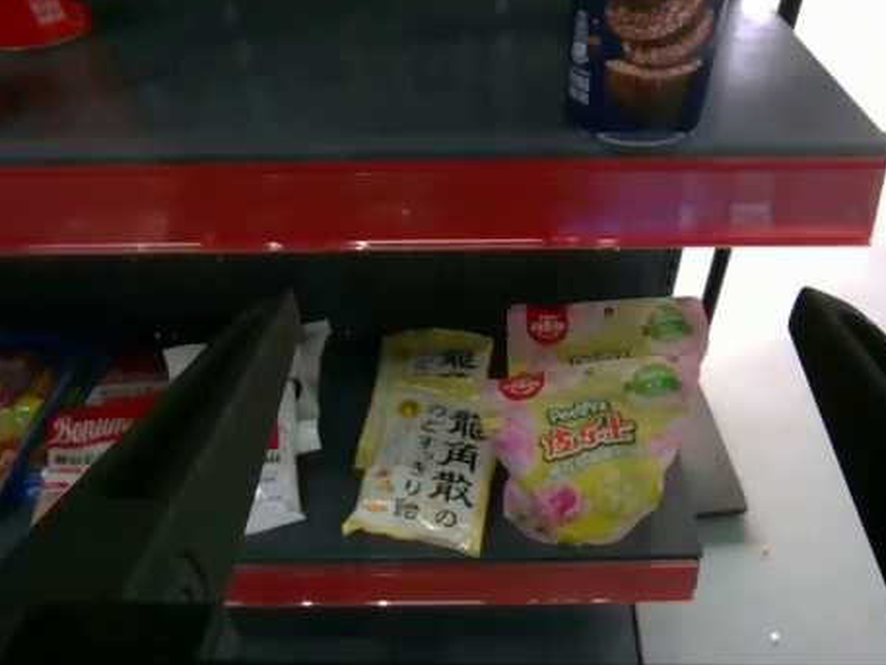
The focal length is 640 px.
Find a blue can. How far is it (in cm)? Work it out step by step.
Position in the image: (644, 22)
Endpoints: (569, 56), (711, 65)
Size in pixels = sqrt((711 - 569)**2 + (65 - 56)**2) = 142 px
Real size ~ 5.9 cm
Distance = focal length * real size / size in pixels = 640 * 5.9 / 142 = 26.6 cm
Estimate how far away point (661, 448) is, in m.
0.555
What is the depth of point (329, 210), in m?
0.287
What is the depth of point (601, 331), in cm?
54.4
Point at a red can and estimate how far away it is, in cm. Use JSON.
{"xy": [26, 14], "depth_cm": 39.0}
